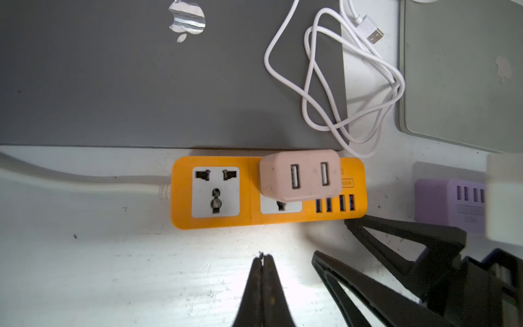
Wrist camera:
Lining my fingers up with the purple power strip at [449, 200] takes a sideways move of 0.182 m right.
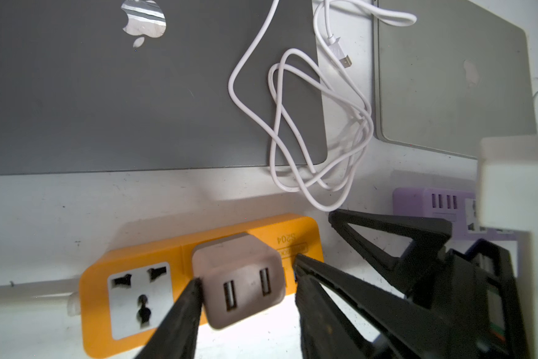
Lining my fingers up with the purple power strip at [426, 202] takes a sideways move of 0.172 m right.
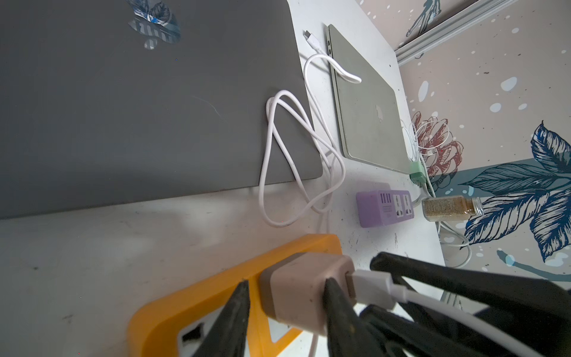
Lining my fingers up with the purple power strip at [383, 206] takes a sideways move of 0.140 m right.
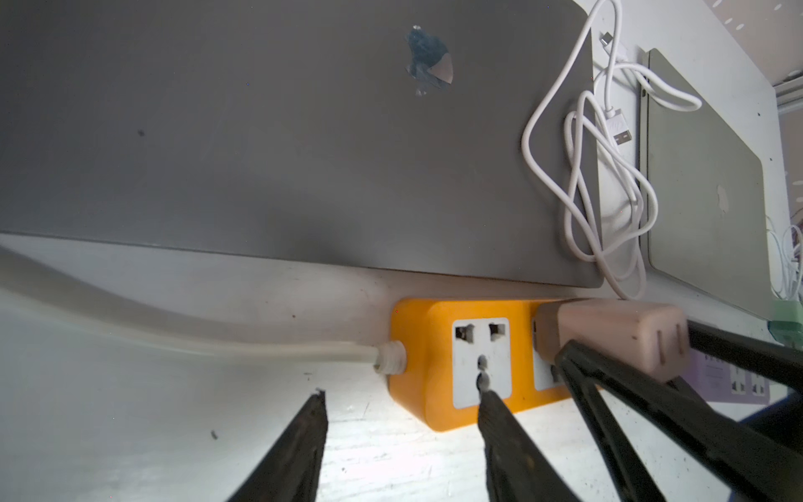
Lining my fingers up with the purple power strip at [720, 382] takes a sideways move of 0.263 m right.
